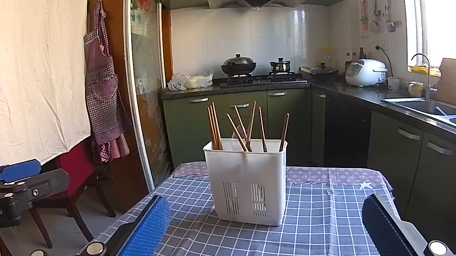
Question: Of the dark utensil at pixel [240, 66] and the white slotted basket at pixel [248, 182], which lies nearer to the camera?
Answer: white slotted basket

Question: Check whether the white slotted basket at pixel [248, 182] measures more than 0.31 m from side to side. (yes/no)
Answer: No

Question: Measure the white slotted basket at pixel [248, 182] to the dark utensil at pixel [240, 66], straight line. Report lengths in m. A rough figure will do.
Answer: 1.8

